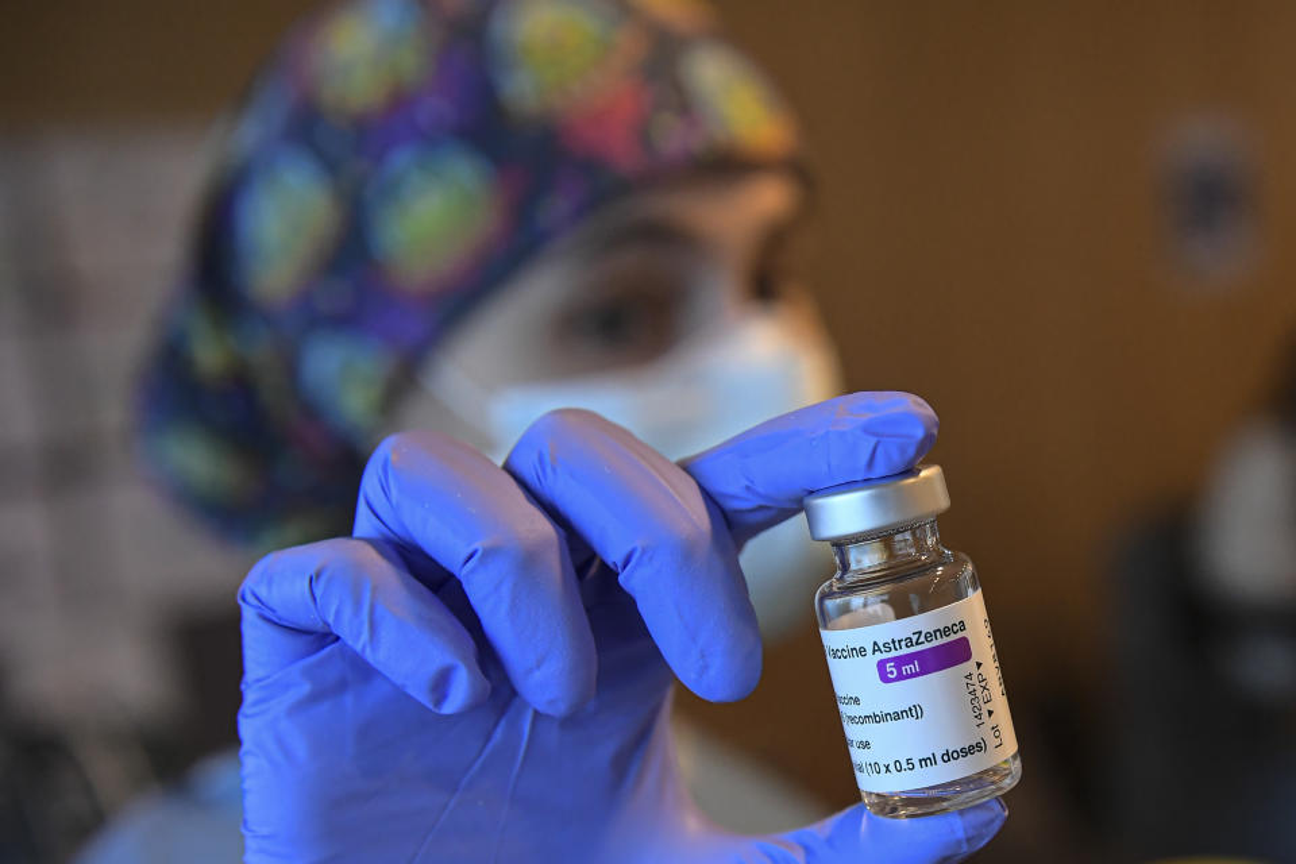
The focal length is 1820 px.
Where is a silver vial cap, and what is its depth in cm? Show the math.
Pixel: (876, 504)
Opposite edges: (806, 520), (947, 489)
Size in pixels = √((947 - 806)² + (520 - 489)²) = 144 px
Real size ≈ 2.1 cm
Depth = focal length · real size / size in pixels = 1820 · 2.1 / 144 = 26.5 cm
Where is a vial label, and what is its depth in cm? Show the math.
Pixel: (920, 698)
Opposite edges: (898, 620), (944, 782)
Size in pixels = √((944 - 898)² + (782 - 620)²) = 168 px
Real size ≈ 2.5 cm
Depth = focal length · real size / size in pixels = 1820 · 2.5 / 168 = 27.1 cm
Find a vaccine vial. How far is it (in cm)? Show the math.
Pixel: (910, 651)
Opposite edges: (870, 481), (948, 807)
Size in pixels = √((948 - 870)² + (807 - 481)²) = 335 px
Real size ≈ 5.0 cm
Depth = focal length · real size / size in pixels = 1820 · 5.0 / 335 = 27.2 cm
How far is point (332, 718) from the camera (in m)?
0.29
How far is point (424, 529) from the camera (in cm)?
28.2
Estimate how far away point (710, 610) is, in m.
0.28
